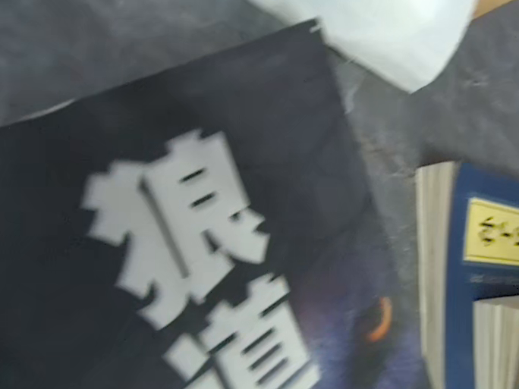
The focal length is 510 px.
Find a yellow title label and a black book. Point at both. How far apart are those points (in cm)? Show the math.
Yellow title label: pixel (507, 236), depth ≈ 28.6 cm
Black book: pixel (127, 274), depth ≈ 14.7 cm
Offset in the image plane ≈ 16.0 cm
Depth offset = 28.6 - 14.7 = 13.9 cm
Distance = √(offset in the image plane² + depth offset²) = √(16.0² + 13.9²) = 21.2 cm
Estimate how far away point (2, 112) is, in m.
0.145
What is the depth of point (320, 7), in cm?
19.3
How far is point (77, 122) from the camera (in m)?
0.138
